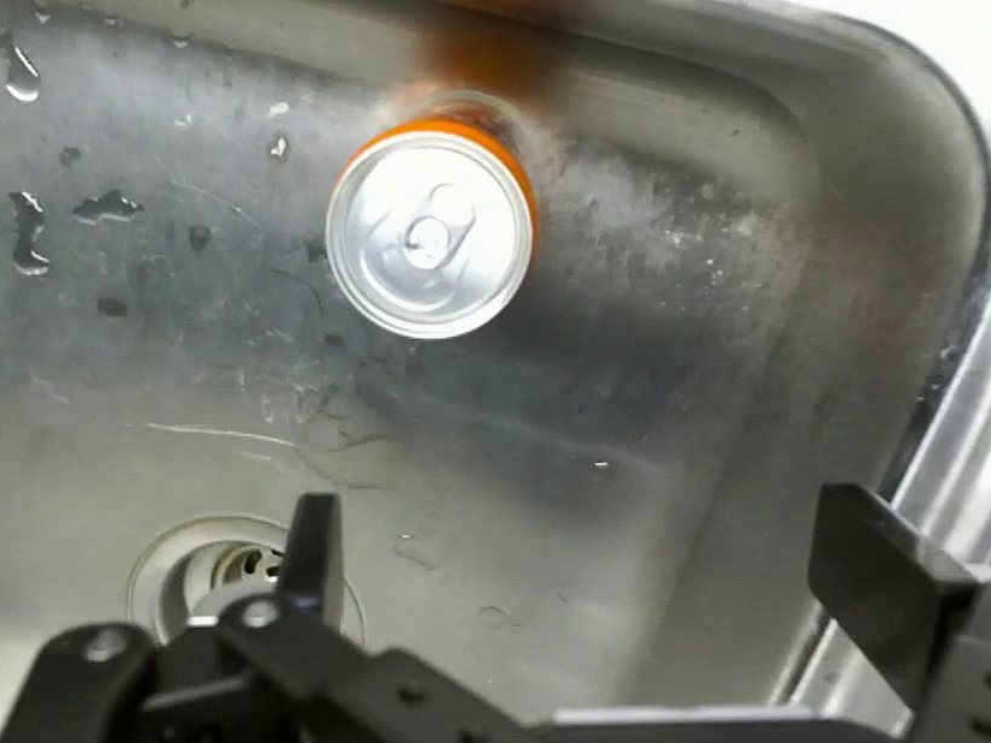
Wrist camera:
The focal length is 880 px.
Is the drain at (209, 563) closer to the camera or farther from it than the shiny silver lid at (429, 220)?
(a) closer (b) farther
b
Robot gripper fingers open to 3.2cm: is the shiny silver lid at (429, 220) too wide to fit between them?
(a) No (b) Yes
b
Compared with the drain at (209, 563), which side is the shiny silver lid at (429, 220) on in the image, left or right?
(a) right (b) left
a
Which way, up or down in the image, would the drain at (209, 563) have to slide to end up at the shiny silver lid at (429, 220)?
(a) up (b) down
a
